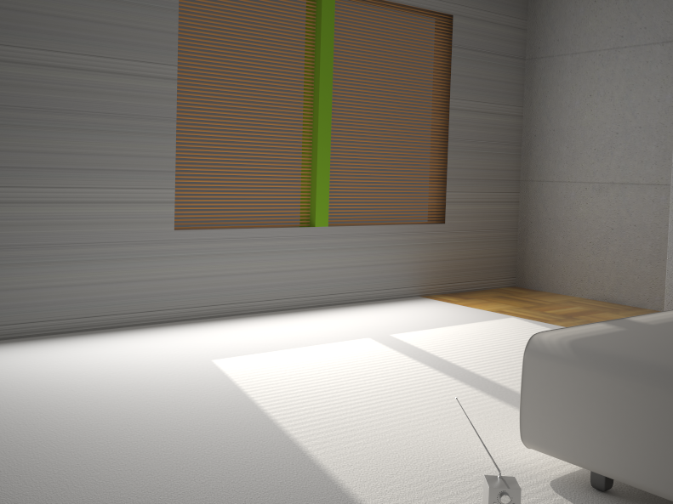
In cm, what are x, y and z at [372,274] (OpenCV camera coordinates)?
(31, 20, 657)

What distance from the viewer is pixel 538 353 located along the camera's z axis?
9.32ft

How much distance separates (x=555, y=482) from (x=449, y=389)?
117cm

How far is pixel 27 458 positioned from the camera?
2818 millimetres

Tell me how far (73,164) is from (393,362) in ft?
7.90

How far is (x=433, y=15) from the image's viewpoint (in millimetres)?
7043

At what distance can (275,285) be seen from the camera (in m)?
5.93

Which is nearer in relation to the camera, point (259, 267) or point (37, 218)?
point (37, 218)

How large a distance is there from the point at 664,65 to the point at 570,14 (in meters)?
1.10

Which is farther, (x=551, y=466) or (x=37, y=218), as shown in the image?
(x=37, y=218)

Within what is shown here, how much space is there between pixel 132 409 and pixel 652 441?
2163 mm

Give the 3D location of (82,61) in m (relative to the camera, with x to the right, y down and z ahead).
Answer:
(-1.66, -1.24, 4.78)

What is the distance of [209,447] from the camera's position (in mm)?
3015

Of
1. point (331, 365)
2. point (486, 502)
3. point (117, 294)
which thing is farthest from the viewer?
point (117, 294)

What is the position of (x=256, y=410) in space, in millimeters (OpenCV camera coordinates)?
(-370, 732, 3495)

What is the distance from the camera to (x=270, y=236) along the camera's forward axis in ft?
19.2

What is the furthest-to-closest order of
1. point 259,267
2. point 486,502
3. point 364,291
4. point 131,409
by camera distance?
point 364,291 → point 259,267 → point 131,409 → point 486,502

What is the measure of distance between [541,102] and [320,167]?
2.68m

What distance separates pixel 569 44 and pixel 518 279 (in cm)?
237

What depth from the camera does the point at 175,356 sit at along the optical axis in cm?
443

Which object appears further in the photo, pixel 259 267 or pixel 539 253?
pixel 539 253

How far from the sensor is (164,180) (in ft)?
17.2

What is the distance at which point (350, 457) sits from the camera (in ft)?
9.77
